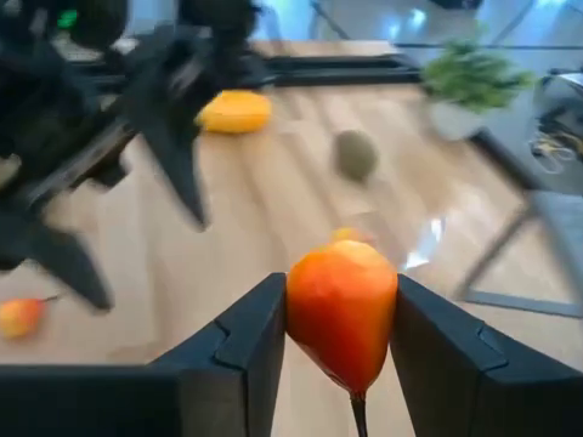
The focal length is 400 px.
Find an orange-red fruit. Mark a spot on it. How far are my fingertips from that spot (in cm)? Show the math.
Where the fingertips would meet: pixel (345, 288), depth ≈ 10.9 cm
Orange-red fruit: pixel (340, 293), depth ≈ 8.7 cm
Ahead = object depth - fingertip depth = 8.7 - 10.9 = -2.2 cm
Right of the fingertips ≈ -0.3 cm
Down from the fingertips ≈ -0.3 cm
Straight-line distance = √(ahead² + right² + down²) = √((-2.2)² + (-0.3)² + (-0.3)²) = 2.2 cm
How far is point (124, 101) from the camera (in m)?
0.20
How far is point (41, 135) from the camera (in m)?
0.21
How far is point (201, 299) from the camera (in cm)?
37.7
